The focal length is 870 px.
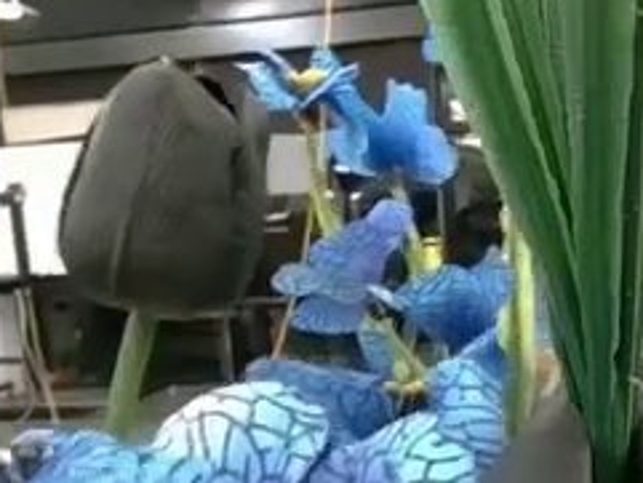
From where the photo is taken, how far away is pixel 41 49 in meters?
5.133

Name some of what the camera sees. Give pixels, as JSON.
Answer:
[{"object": "green stem", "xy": [588, 124]}]

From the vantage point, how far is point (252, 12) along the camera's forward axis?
4.793 m

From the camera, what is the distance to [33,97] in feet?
16.961

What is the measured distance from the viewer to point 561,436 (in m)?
0.088

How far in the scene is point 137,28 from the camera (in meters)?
4.977

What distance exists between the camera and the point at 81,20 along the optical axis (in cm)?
504.9
